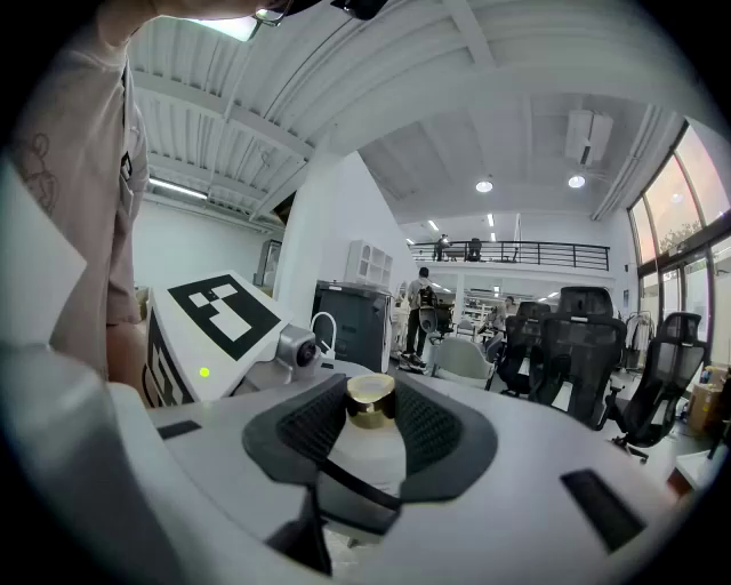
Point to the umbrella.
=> I can't spot any umbrella.
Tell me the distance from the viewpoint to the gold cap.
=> 0.09 m
